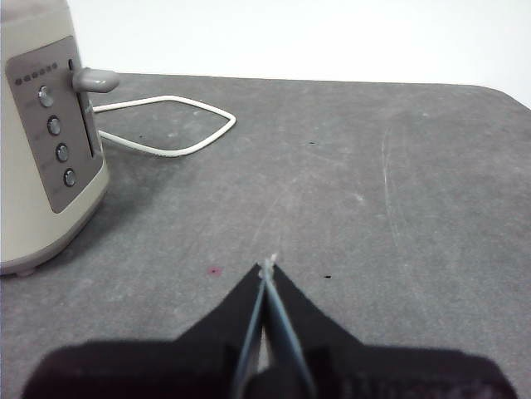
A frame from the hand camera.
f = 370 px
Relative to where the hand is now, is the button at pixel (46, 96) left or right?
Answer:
left
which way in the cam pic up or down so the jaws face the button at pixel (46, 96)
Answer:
up
